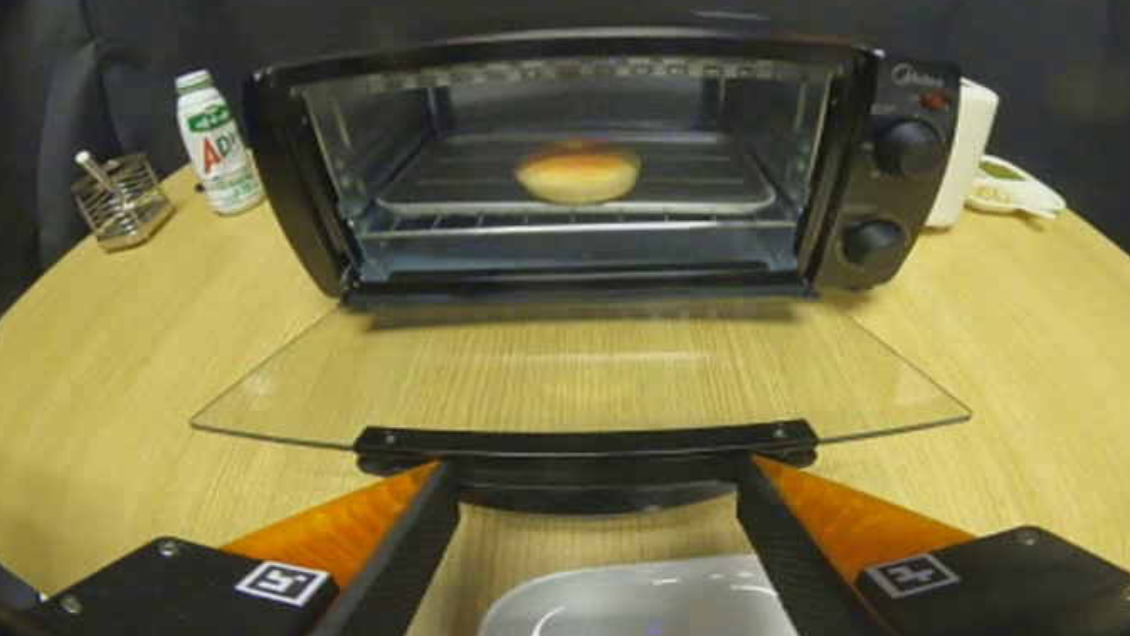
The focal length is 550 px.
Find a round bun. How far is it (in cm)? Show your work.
Pixel: (577, 174)
Opposite edges: (515, 173), (639, 173)
Apparent size = 639 − 515 = 124 px
Physical size ≈ 7.2 cm
Depth = focal length × physical size / apparent size = 550 × 7.2 / 124 = 31.9 cm
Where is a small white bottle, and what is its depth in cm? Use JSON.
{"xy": [217, 145], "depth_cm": 44.2}
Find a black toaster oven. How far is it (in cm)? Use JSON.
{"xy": [885, 164], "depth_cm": 25.1}
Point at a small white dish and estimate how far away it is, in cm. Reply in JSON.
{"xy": [1014, 192], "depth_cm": 50.9}
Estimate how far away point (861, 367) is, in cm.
30.9
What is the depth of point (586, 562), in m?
0.211
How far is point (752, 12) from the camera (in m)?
0.676
